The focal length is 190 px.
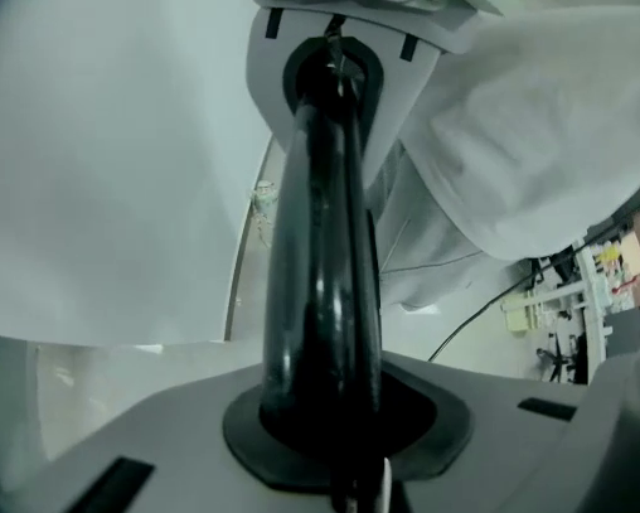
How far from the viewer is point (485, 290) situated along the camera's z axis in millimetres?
1190

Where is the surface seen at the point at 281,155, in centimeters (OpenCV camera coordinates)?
(-28.8, -72.8, 129.3)

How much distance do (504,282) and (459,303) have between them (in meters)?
0.690

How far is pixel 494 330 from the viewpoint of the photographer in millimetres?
1074

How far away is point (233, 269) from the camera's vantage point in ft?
2.900

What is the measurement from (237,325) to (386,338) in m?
0.783

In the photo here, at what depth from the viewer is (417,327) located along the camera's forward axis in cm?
102.3

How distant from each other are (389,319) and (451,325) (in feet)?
1.575

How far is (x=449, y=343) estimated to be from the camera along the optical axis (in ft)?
3.302

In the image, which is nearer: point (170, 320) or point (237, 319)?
point (170, 320)

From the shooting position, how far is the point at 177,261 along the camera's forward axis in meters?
0.483

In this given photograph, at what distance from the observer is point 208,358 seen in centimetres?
79.5

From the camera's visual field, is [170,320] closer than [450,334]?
Yes

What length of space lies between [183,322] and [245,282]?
45.0cm

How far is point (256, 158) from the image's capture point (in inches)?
40.43

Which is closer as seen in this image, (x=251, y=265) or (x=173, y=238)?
(x=173, y=238)

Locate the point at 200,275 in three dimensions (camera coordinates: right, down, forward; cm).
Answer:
(-41.6, 6.5, 62.0)

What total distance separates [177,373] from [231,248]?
0.671m

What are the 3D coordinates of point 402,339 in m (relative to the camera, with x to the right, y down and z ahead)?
(0.468, 0.484, 0.986)

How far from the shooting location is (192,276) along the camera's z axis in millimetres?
564

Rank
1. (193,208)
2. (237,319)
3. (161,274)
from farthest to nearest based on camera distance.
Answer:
(237,319) > (193,208) > (161,274)

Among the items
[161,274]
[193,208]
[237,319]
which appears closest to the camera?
[161,274]

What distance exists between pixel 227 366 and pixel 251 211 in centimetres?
81.5
